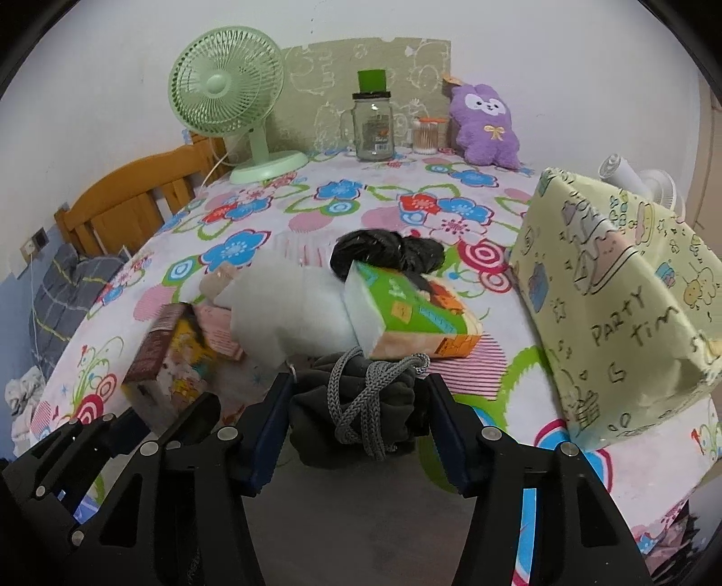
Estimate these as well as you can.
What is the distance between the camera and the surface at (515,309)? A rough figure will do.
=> 185 mm
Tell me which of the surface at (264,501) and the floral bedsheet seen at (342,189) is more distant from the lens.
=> the floral bedsheet seen at (342,189)
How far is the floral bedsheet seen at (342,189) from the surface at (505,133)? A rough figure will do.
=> 354 mm
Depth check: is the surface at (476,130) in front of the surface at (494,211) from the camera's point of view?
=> no
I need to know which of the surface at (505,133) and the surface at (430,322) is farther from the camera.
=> the surface at (505,133)
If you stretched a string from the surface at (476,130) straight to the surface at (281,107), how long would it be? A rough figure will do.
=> 434 mm
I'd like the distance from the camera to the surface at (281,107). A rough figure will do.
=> 504 mm
